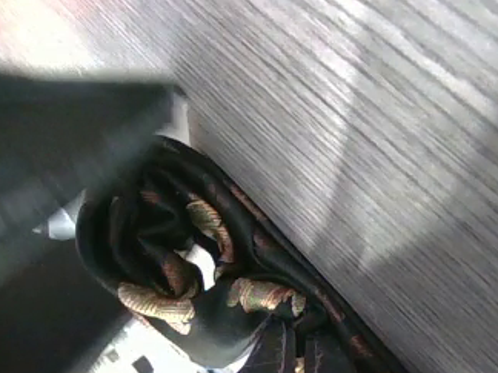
**left shift needed to align gripper with the fabric @ column 177, row 203? Reply YES or NO.**
YES.

